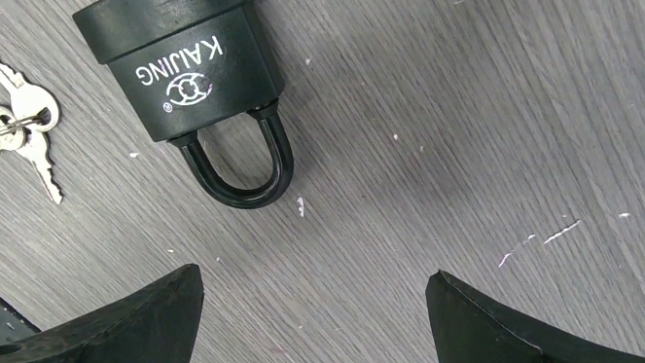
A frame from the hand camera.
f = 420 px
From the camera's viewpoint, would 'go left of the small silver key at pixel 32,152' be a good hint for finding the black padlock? no
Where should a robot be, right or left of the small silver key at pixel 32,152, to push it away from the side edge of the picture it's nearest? left
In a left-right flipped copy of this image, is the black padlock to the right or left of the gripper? right
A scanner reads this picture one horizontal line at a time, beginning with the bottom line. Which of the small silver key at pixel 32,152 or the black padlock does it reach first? the small silver key
